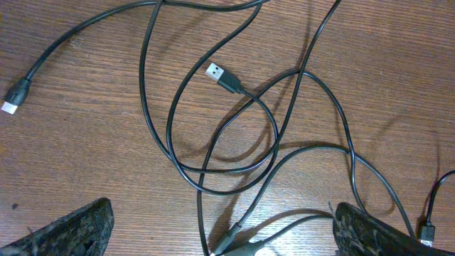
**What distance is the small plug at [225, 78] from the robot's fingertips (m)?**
0.129

